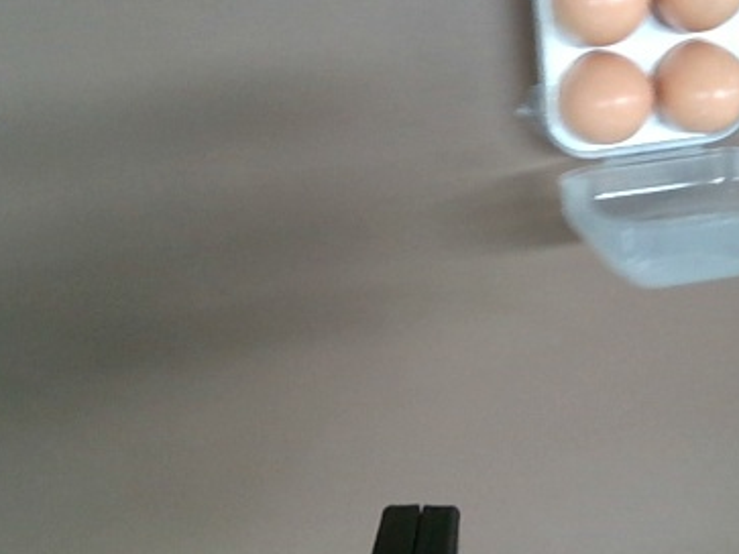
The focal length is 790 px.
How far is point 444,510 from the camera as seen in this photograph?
0.16 metres

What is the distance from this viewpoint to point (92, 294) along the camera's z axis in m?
0.42

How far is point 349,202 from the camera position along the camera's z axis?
1.326 feet

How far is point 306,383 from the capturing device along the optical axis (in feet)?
1.46

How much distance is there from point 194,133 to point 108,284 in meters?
0.09

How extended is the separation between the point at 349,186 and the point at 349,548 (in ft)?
0.75

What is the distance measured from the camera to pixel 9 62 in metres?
0.38

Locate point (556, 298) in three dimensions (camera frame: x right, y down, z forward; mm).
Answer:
(104, 12, 428)

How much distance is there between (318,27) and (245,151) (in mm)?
70

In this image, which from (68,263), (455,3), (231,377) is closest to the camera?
(455,3)

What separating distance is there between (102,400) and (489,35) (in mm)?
279

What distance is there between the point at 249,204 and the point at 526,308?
0.516ft

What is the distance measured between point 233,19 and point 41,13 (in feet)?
0.27

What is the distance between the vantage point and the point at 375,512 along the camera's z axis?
1.569ft

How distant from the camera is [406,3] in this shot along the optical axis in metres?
0.37

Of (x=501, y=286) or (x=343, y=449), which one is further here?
(x=343, y=449)

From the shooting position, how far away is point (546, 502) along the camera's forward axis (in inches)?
18.92

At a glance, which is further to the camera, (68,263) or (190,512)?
(190,512)

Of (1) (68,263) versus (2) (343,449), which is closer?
(1) (68,263)

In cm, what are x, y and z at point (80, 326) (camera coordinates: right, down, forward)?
(-14.7, 2.5, 42.7)

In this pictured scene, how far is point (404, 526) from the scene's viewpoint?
0.501 ft

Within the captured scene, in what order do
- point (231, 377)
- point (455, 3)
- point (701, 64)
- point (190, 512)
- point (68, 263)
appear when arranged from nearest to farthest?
point (701, 64) < point (455, 3) < point (68, 263) < point (231, 377) < point (190, 512)

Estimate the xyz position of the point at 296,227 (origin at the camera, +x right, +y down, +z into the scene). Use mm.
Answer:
(-36, -26, 408)
